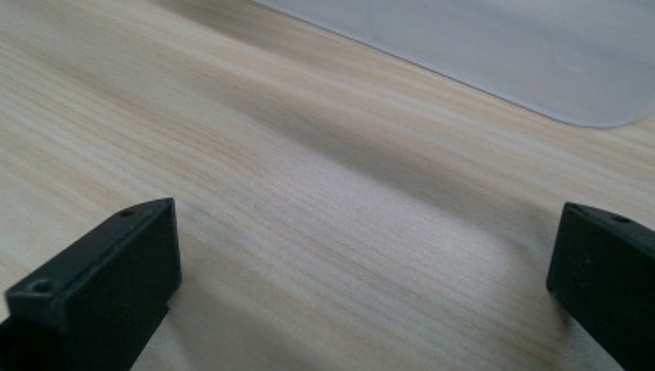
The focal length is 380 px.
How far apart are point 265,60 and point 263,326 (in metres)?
0.087

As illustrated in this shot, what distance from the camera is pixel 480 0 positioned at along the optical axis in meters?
0.146

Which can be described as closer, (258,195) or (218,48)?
(258,195)

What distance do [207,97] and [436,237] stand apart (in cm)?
8.4

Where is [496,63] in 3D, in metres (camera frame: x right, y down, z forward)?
(0.059, -0.042, 0.132)

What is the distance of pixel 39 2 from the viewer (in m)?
0.145

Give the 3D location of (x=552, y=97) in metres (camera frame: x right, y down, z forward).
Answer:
(0.074, -0.029, 0.125)

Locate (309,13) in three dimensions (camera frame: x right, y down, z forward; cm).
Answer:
(-0.7, -6.5, 14.2)

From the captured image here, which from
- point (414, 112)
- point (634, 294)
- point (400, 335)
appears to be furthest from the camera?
point (414, 112)

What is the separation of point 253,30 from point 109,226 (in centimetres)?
9.6

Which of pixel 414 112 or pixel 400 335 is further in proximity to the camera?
pixel 414 112

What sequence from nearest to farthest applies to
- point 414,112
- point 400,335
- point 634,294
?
point 634,294, point 400,335, point 414,112

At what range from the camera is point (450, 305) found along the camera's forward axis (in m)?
0.096

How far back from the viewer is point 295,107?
0.123m

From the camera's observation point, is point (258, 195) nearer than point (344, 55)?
Yes

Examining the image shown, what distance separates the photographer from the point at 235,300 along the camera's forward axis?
0.316 feet

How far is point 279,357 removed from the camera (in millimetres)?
90

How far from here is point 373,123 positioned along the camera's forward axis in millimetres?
120

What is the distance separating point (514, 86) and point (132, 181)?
12.5 cm

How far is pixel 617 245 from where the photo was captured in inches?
2.65

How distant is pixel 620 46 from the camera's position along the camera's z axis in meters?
0.136

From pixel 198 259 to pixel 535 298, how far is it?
0.286 feet

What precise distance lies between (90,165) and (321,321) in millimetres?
82
